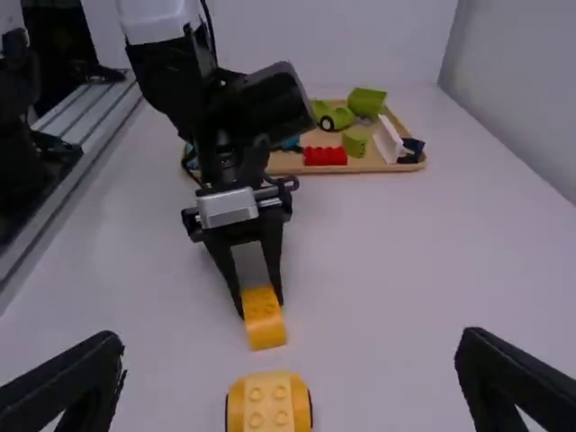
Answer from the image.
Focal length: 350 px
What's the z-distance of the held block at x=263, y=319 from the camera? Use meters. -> Approximately 0.302 m.
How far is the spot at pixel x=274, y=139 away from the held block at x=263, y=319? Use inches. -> Approximately 6.6 in.
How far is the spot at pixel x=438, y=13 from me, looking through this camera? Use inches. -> Approximately 30.0 in.
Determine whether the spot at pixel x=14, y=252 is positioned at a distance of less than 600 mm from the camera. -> Yes.
